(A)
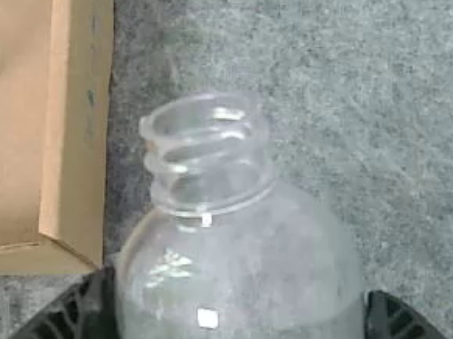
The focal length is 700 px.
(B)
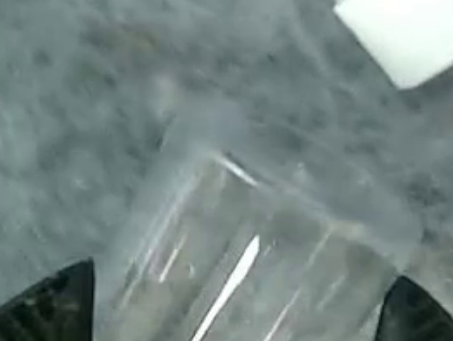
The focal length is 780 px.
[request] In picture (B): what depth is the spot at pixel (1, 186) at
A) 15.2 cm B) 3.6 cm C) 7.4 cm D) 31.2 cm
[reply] A) 15.2 cm
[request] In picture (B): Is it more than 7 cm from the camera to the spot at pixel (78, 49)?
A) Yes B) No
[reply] A) Yes
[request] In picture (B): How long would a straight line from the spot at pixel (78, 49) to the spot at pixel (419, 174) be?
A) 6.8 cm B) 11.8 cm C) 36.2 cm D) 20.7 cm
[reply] A) 6.8 cm
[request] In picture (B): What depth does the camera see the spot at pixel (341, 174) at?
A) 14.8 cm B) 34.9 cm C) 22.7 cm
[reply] A) 14.8 cm
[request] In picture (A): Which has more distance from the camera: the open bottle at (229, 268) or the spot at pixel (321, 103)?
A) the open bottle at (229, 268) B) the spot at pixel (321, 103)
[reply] B) the spot at pixel (321, 103)
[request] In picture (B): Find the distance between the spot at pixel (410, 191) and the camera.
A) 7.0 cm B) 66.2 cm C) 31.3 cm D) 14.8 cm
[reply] D) 14.8 cm
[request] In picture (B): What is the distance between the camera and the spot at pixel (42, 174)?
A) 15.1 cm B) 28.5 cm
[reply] A) 15.1 cm
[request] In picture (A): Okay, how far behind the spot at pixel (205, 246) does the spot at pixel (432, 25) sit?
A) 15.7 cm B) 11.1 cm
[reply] B) 11.1 cm
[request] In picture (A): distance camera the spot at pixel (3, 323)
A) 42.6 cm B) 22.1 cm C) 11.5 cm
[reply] B) 22.1 cm
